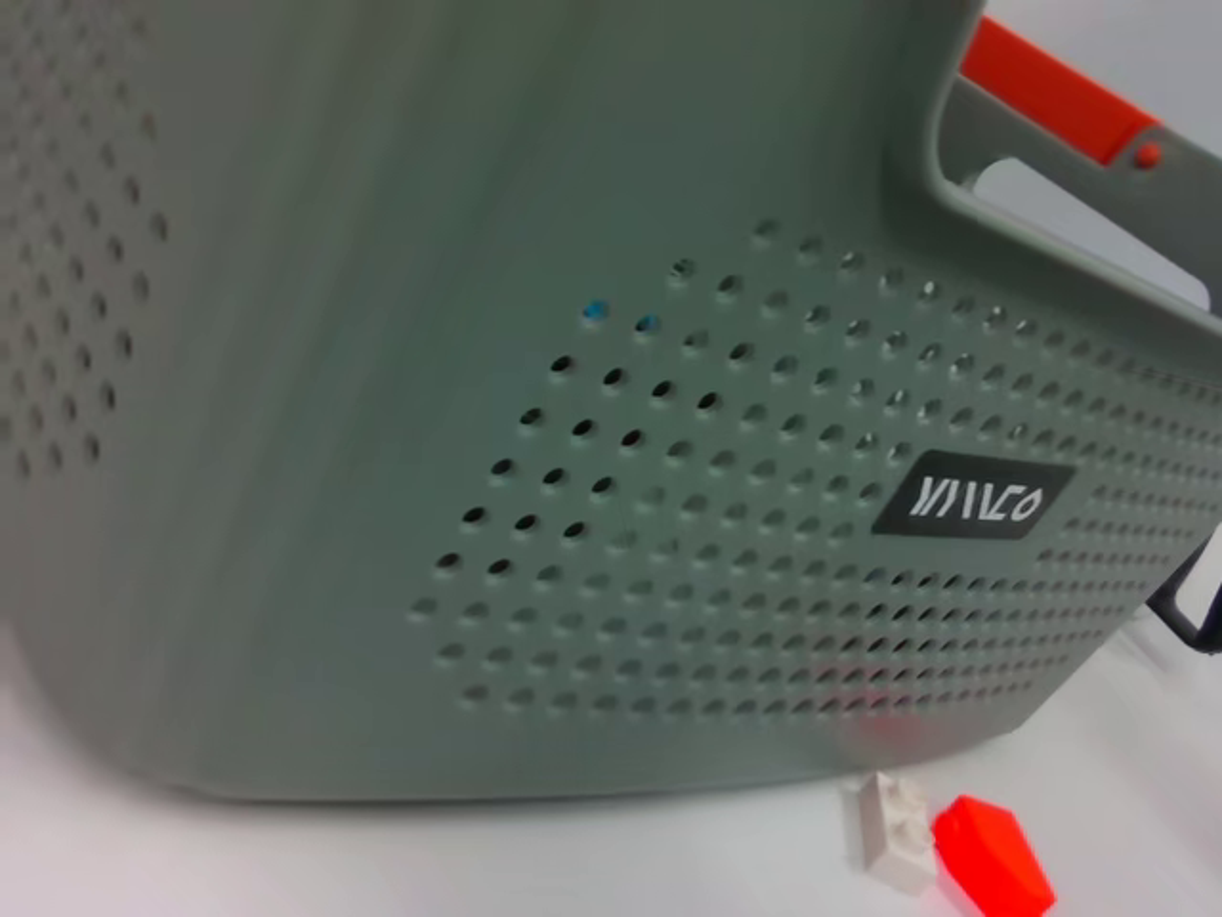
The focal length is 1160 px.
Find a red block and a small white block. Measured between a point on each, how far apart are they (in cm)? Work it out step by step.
Red block: at (993, 860), depth ≈ 31.5 cm
Small white block: at (890, 826), depth ≈ 30.9 cm
Offset across the image ≈ 3.1 cm
Depth offset = 31.5 - 30.9 = 0.6 cm
Distance = √(offset across the image² + depth offset²) = √(3.1² + 0.6²) = 3.2 cm
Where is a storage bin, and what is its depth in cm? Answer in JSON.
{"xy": [573, 478], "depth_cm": 19.1}
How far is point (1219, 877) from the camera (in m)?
0.40
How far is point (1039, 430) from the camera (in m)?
0.24
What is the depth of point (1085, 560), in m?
0.30
